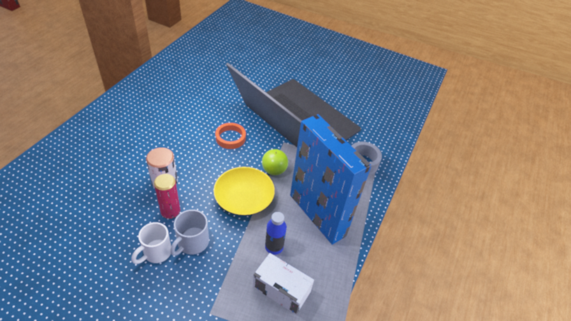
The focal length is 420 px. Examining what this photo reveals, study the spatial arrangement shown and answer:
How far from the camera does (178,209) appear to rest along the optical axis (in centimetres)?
114.7

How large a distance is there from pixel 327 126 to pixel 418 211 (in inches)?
49.21

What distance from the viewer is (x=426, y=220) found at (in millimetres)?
2055

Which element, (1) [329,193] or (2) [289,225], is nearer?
(1) [329,193]

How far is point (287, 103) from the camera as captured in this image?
1500mm

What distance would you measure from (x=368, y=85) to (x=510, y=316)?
113.0cm

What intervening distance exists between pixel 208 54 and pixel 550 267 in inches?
70.44

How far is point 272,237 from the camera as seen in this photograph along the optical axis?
104.9 centimetres

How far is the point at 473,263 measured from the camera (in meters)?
1.915

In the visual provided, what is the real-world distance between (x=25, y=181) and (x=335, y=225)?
2.875 feet

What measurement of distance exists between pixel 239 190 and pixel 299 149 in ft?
0.826

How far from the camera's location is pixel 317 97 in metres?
1.539

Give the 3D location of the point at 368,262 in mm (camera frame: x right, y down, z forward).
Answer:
(366, 450, 1873)

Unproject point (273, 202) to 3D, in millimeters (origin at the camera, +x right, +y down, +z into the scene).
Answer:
(-36, 120, 1220)

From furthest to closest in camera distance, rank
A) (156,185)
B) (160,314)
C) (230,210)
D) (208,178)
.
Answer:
(208,178) > (230,210) > (156,185) > (160,314)

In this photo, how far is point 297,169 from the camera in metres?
1.134

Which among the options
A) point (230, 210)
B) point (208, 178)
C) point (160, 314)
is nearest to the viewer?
point (160, 314)

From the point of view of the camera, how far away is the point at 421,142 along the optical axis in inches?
95.21

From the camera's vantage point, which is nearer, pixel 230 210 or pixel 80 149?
pixel 230 210

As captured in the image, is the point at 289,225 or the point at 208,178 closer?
the point at 289,225

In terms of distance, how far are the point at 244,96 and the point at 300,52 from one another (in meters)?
0.444

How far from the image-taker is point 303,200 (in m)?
1.183

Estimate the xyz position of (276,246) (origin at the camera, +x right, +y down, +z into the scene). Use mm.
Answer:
(-22, 218, 1075)
